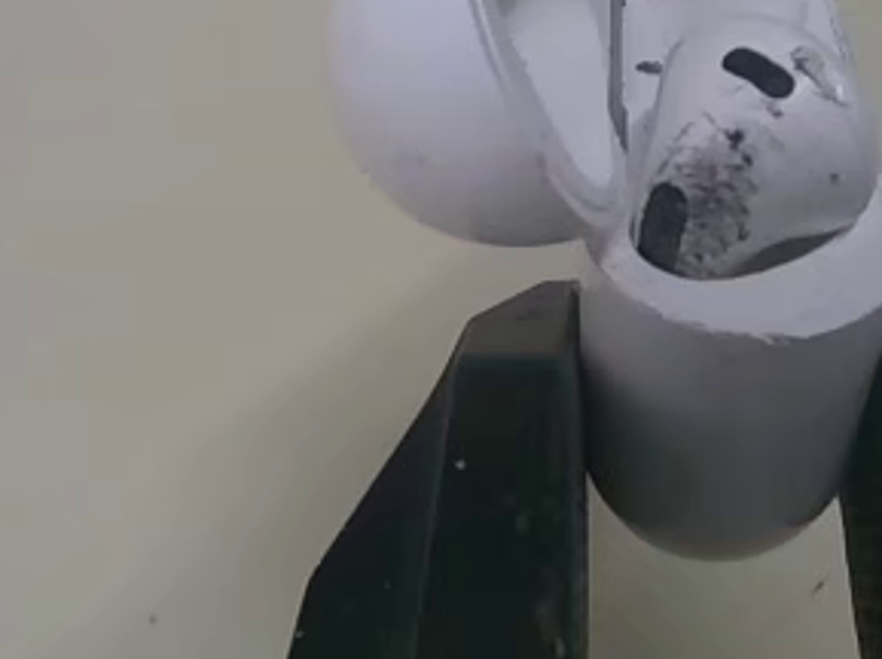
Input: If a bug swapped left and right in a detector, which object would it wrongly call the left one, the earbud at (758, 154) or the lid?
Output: the earbud
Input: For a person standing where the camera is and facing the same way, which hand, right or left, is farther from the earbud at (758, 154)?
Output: left
